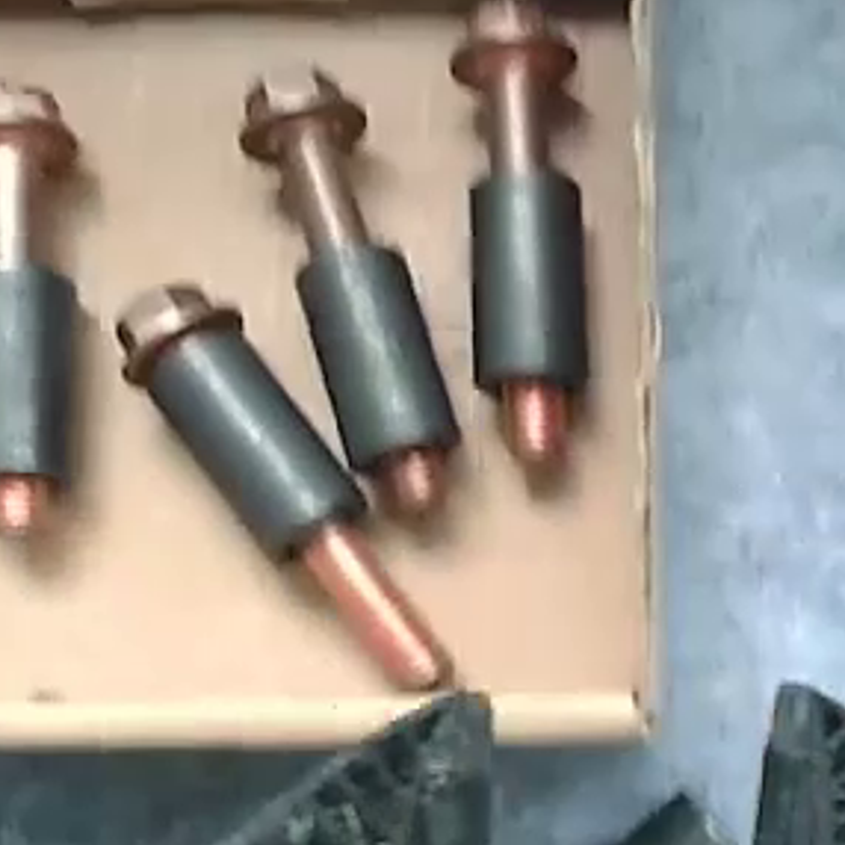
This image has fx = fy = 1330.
**Question:** Work out how long the dark grey cylindrical metal sleeve seen at (524, 214) is. Reply in plain English.
**Answer:** The estimate for the length of the dark grey cylindrical metal sleeve seen at (524, 214) is 0.033m.

**Question:** How wide must the gripper open to fit around the dark grey cylindrical metal sleeve seen at (524, 214)? Reply in plain English.
**Answer:** To fit around the dark grey cylindrical metal sleeve seen at (524, 214), the fingers should spread 0.017m.

**Question:** What's the camera depth reading for the dark grey cylindrical metal sleeve seen at (524, 214)? Reply in plain English.
**Answer:** The depth of the dark grey cylindrical metal sleeve seen at (524, 214) is 0.205m.

